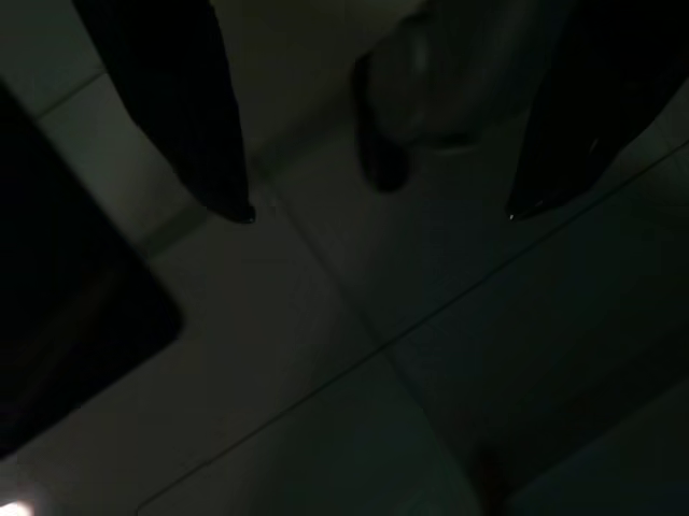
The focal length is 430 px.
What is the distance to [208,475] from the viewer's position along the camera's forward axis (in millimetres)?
727

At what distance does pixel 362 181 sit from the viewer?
0.645m

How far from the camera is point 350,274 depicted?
2.208 feet

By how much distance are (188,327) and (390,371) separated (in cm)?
33.3

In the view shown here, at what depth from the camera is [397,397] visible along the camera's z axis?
0.717 metres

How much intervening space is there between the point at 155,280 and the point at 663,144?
0.859 metres

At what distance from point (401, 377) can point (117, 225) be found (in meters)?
0.509

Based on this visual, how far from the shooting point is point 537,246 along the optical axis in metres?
0.704

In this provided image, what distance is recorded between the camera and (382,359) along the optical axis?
0.702 metres

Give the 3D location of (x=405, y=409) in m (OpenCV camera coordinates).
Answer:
(0.102, 0.244, 0.722)

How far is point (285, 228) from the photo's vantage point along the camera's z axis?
65.2 cm

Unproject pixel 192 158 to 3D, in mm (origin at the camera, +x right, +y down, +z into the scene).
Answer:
(-30, -21, 84)

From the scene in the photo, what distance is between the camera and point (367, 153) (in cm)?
63.0

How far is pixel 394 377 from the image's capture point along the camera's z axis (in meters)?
0.710

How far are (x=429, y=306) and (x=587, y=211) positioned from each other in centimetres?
31.3

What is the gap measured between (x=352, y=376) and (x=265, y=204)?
1.022ft

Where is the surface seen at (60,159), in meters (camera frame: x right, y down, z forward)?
(-0.421, -0.157, 0.626)

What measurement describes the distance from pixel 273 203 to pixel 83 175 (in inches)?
11.30
